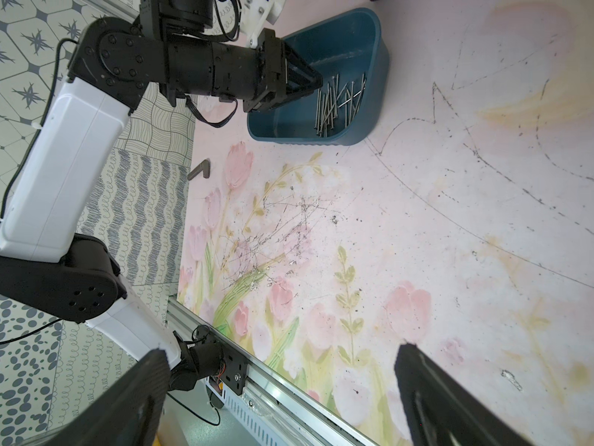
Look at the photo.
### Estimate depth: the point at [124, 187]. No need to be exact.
Estimated at 66 cm.

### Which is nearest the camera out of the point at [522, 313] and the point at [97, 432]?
Pretty sure it's the point at [97, 432].

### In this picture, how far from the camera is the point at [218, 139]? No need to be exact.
That's 65 cm.

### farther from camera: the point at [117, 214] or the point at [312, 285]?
The point at [117, 214] is the more distant one.

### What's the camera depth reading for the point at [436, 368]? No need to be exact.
Roughly 8 cm from the viewpoint.

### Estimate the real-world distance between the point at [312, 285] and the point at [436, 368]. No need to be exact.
Roughly 34 cm.

